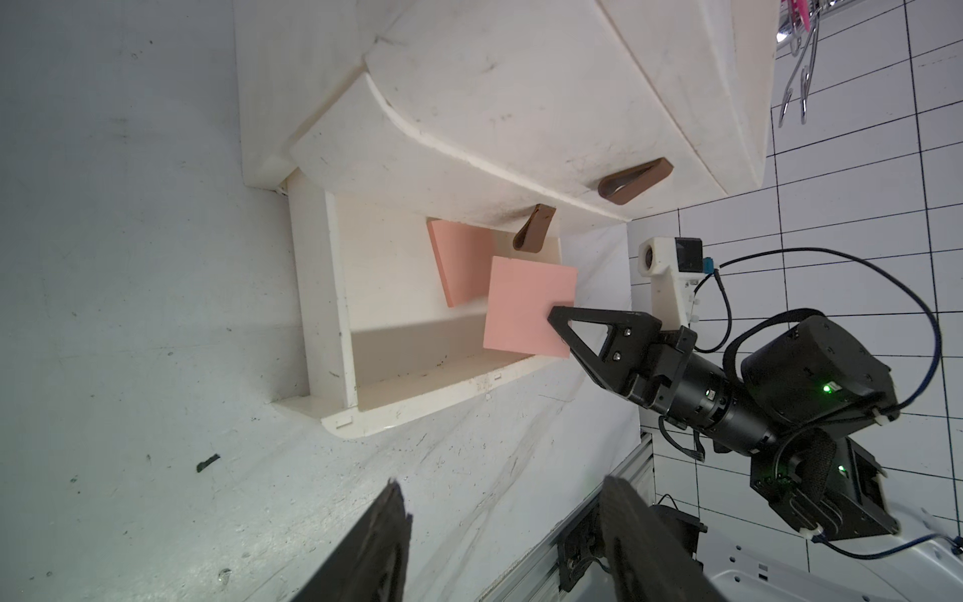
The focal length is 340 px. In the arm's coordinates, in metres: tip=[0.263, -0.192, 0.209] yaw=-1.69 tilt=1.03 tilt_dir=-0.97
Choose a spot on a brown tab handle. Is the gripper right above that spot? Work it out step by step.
Brown tab handle: at (620, 186)
Spot straight below the gripper: (263, 415)
Gap right in the image ≈ 0.100 m
Gap up in the image ≈ 0.120 m
Image right, in the arm's axes = (cos(yaw), sin(yaw)) = (cos(-1.69), sin(-1.69)) = (-0.119, -0.993)
Image up, in the arm's axes = (-sin(yaw), cos(yaw)) = (0.993, -0.119)
Move = gap right * image right + gap up * image up = 0.100 * (-0.119, -0.993) + 0.120 * (0.993, -0.119) = (0.107, -0.114) m
Target = tip + move = (0.263, -0.192) + (0.107, -0.114) = (0.370, -0.306) m
Length of the move = sqrt(0.107^2 + (-0.114)^2) = 0.156 m
Lined up (within 0.02 m)? 0.156 >= 0.02, so no
